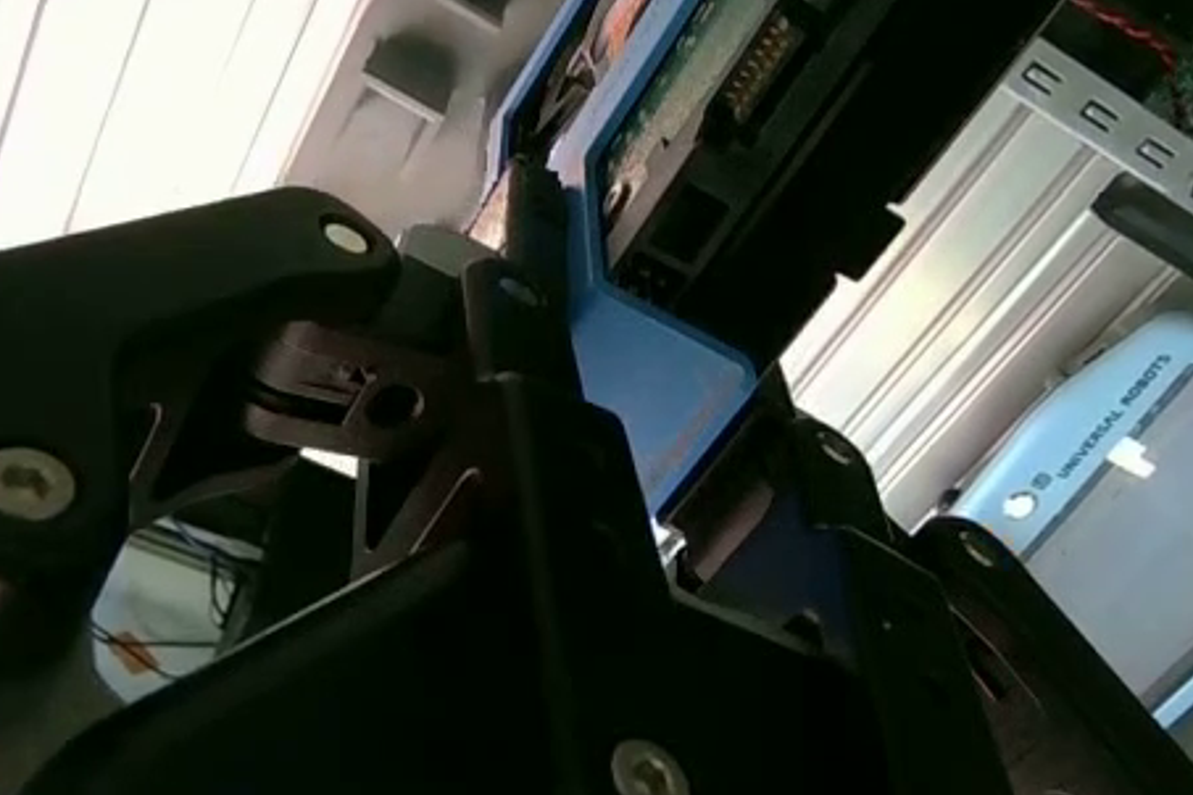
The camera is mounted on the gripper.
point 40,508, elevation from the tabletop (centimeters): 40
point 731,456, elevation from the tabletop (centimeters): 35
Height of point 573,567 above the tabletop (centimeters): 40
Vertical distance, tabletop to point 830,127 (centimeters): 34
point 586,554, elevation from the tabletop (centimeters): 39
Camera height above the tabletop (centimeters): 45
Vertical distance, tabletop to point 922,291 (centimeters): 0
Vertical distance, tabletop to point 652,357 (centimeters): 34
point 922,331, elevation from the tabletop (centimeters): 0
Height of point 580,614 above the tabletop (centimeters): 40
